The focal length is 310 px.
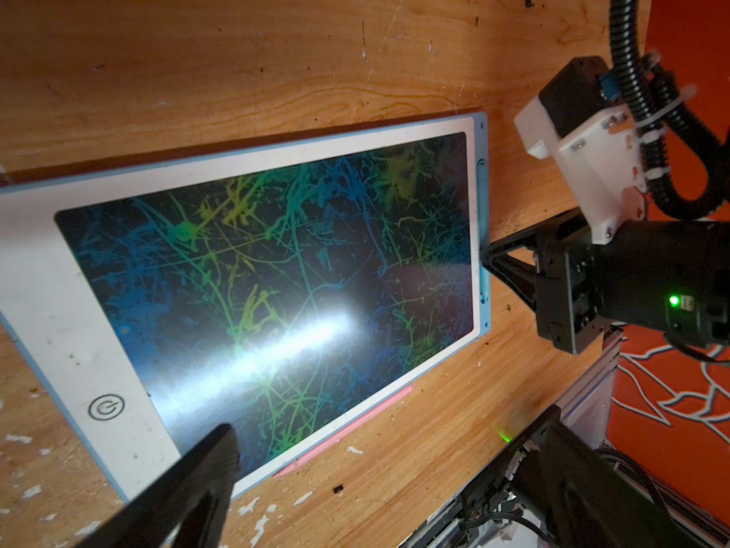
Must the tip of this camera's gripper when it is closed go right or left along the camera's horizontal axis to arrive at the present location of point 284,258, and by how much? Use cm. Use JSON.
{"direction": "left", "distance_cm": 5.4}

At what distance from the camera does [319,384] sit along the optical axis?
0.710 ft

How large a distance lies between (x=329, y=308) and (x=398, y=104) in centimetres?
13.2

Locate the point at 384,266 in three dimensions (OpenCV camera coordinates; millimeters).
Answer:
(15, -5, 218)

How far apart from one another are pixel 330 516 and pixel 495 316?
223mm

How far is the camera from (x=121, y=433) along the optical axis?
0.538 ft

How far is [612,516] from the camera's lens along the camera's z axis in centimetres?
6.2

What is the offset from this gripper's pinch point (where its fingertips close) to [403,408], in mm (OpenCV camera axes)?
(27, 63, 176)

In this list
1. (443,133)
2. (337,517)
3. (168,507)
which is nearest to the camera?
(168,507)

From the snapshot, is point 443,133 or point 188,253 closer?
point 188,253

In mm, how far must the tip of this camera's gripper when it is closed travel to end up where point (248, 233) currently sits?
121

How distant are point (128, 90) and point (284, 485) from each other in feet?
0.773

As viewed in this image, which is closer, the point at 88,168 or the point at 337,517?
the point at 88,168

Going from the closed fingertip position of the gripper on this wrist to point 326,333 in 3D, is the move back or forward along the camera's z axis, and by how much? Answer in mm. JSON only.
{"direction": "forward", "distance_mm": 112}

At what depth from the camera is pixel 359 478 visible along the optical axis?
265 millimetres

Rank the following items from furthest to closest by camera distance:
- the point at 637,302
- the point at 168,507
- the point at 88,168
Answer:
the point at 637,302 → the point at 88,168 → the point at 168,507

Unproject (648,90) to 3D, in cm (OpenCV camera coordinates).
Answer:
(14.9, -9.0, 14.7)

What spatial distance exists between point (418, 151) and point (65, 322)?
202 mm

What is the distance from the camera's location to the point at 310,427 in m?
0.221

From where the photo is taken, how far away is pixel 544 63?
0.252m

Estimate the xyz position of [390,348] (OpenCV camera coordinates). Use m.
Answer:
(0.021, 0.054, 0.241)

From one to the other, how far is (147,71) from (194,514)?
0.507ft

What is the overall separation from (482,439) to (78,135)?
1.346 feet

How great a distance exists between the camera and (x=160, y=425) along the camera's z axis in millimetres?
173

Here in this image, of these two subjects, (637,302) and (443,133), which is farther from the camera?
(443,133)

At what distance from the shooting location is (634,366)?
1.734 feet

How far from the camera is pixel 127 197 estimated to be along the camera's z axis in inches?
5.54
